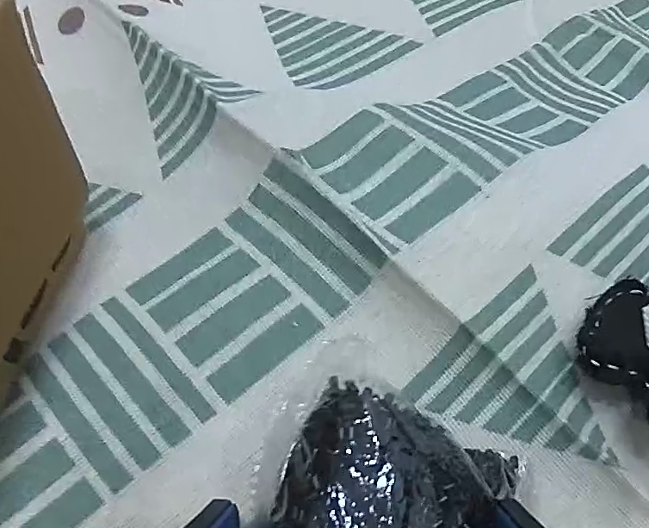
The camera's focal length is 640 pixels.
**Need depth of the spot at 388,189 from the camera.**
214 millimeters

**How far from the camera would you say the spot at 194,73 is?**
236 millimeters

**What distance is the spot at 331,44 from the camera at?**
280 millimeters

